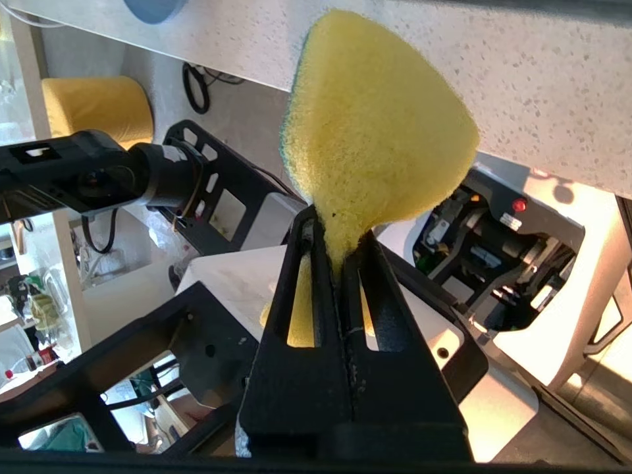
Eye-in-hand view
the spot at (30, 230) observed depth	139.7 cm
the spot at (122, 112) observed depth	204.8 cm
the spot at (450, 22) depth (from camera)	32.7 cm
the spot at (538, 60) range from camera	30.1 cm
